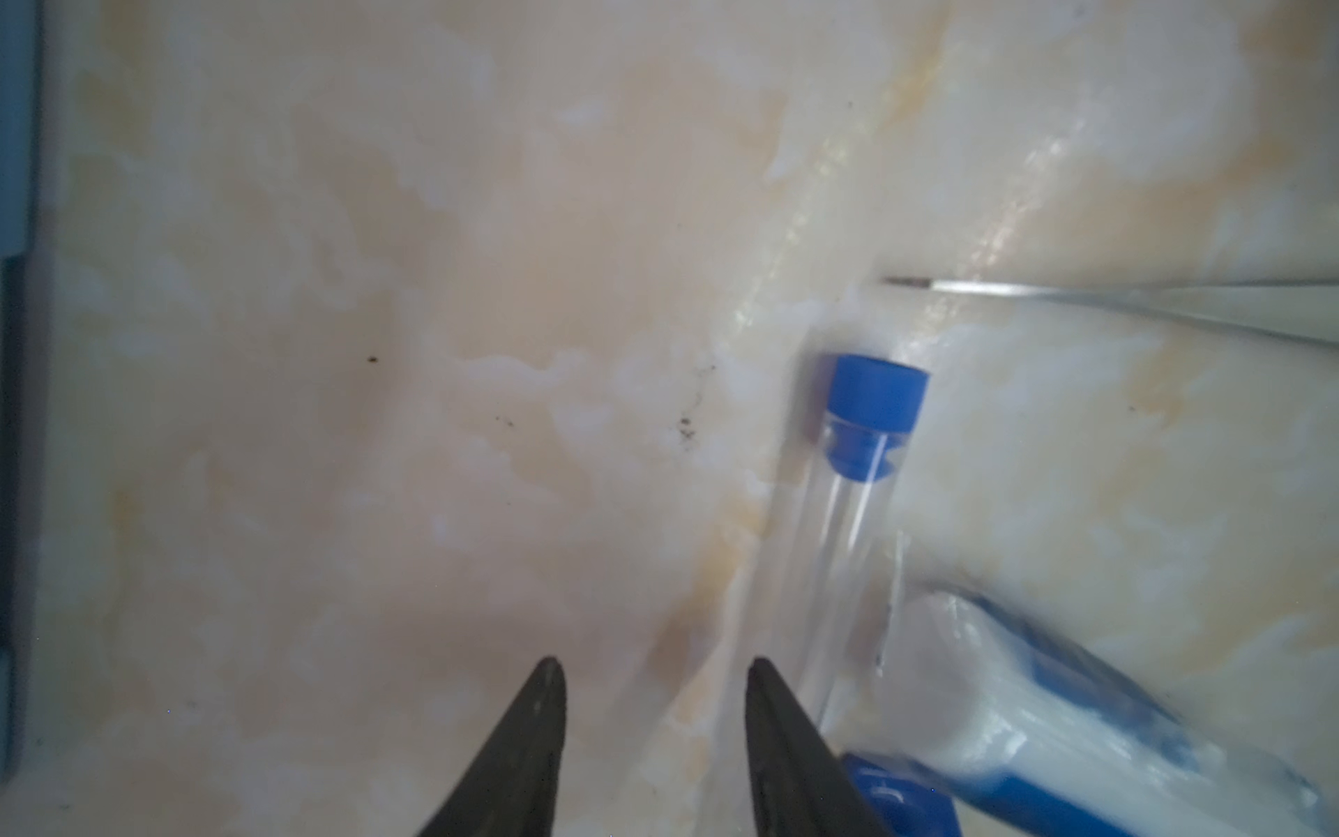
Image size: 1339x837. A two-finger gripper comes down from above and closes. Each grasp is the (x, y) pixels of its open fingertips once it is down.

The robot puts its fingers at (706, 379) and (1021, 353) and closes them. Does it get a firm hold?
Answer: Yes

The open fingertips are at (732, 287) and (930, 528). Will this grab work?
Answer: No

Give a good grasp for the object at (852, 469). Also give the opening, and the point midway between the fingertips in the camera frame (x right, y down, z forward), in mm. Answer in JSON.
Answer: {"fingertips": [[767, 414], [962, 409]], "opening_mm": 37, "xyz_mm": [41, -1, 91]}

